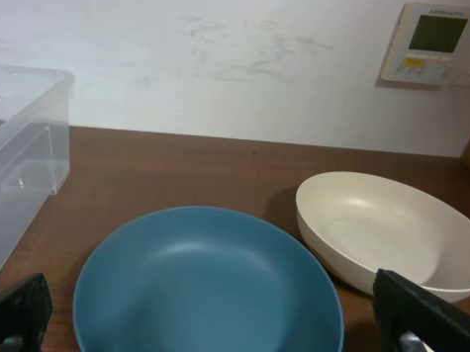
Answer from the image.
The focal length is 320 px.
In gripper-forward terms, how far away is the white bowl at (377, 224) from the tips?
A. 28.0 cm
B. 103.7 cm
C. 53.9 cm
A.

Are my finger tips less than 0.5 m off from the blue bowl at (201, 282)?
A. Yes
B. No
A.

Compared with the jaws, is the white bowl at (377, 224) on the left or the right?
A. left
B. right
B.

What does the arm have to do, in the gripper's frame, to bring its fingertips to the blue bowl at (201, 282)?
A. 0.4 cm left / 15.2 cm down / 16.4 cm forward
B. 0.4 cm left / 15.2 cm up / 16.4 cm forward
A.

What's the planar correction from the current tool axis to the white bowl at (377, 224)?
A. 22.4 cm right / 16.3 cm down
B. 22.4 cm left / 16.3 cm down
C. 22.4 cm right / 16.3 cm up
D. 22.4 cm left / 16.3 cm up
A.

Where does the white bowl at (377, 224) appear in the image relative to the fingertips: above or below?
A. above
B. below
A.

